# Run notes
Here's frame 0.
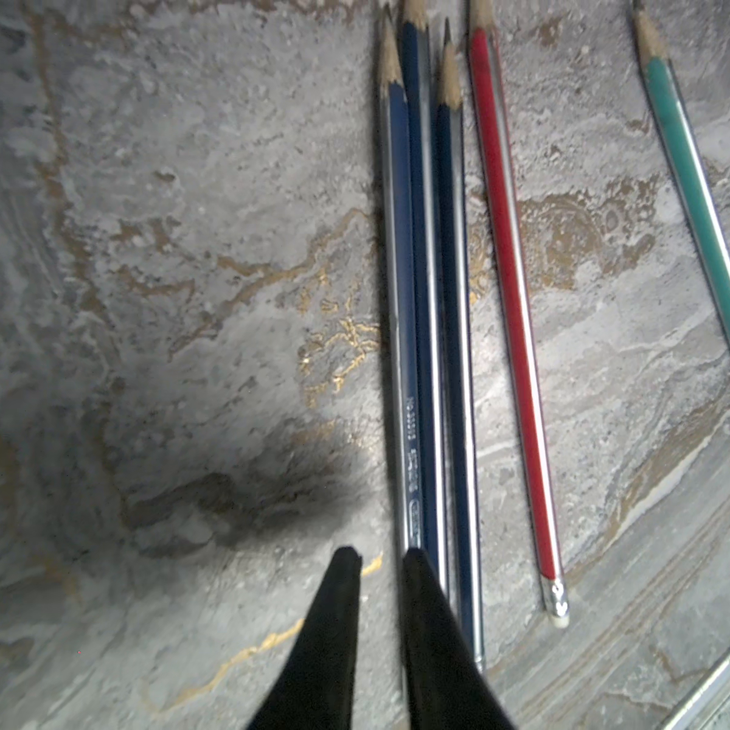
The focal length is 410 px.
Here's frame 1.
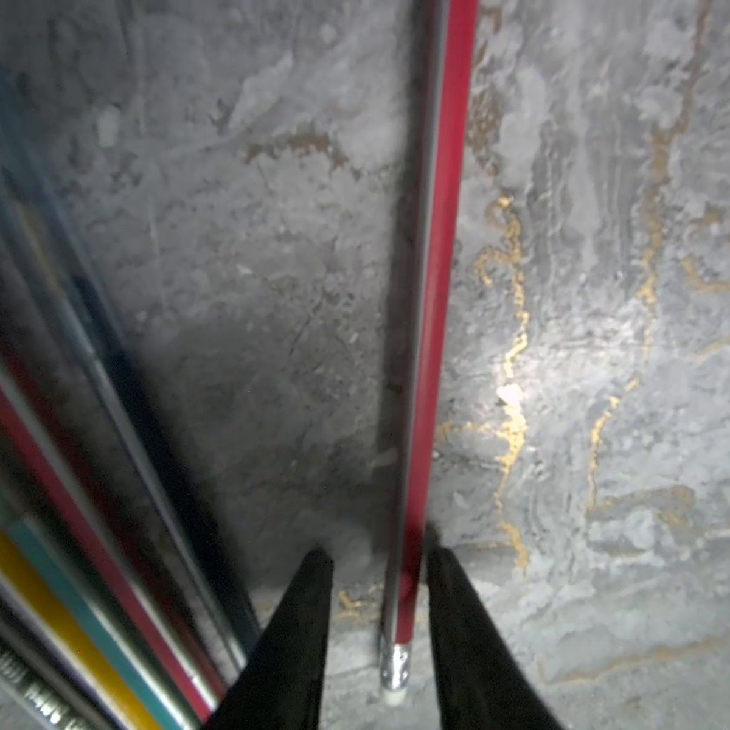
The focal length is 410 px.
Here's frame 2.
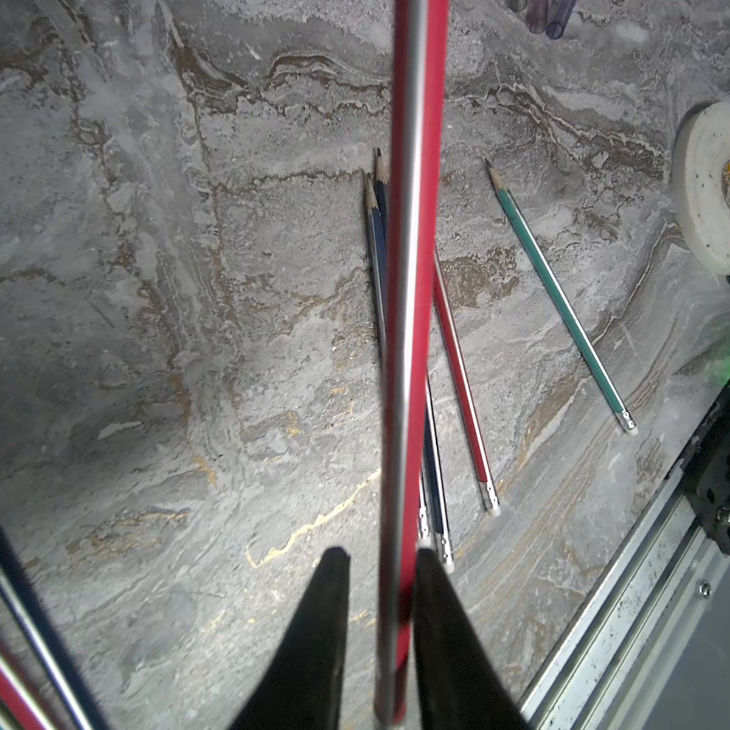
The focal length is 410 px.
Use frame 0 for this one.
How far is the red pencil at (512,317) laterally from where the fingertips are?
0.037 m to the right.
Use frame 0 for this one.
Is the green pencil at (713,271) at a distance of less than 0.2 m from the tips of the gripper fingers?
Yes.
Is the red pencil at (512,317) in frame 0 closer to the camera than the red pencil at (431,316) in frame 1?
No.
